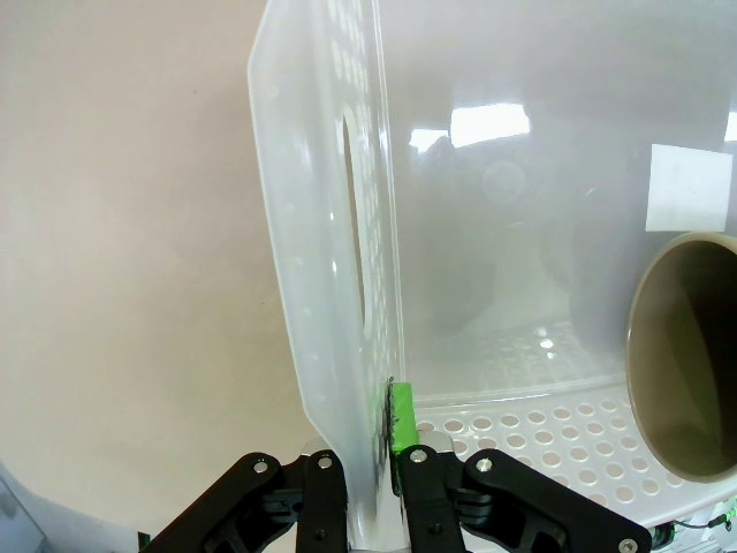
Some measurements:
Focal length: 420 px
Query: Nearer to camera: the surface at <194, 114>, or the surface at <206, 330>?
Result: surface at <194, 114>
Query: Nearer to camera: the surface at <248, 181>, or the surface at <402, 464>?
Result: surface at <402, 464>
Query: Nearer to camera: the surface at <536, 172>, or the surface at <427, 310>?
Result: surface at <536, 172>
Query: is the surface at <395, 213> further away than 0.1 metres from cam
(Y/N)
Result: Y
